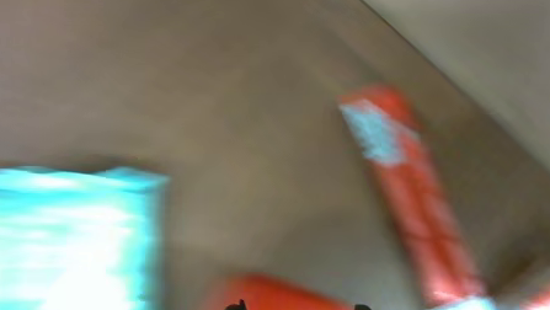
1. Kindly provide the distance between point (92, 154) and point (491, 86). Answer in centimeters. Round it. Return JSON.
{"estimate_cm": 24}
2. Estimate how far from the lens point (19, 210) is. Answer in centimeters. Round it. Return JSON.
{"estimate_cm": 19}
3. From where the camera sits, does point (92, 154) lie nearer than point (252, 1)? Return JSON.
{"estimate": true}
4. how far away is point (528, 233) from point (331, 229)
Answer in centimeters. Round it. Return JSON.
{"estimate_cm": 13}
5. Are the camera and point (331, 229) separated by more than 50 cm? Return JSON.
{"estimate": false}
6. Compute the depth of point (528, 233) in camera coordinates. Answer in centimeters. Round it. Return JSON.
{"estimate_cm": 23}
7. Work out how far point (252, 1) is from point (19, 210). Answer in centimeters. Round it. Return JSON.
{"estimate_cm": 17}
